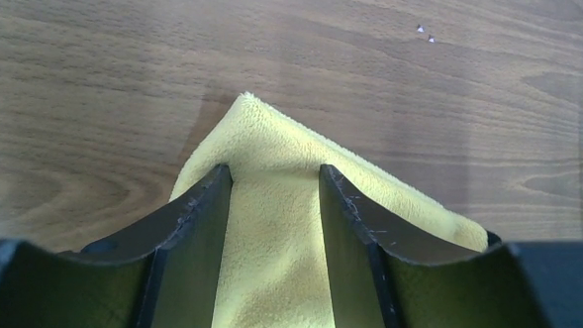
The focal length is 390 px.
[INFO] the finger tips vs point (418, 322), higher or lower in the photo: higher
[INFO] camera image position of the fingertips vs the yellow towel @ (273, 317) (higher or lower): higher
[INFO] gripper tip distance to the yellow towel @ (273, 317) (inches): 2.3
